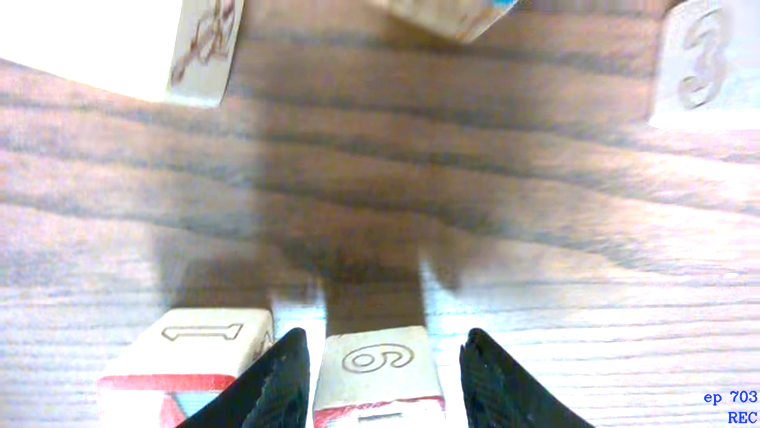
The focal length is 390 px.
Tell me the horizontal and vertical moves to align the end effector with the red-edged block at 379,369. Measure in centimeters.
right 0.0, then down 0.2
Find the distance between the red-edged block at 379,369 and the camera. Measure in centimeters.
9.3
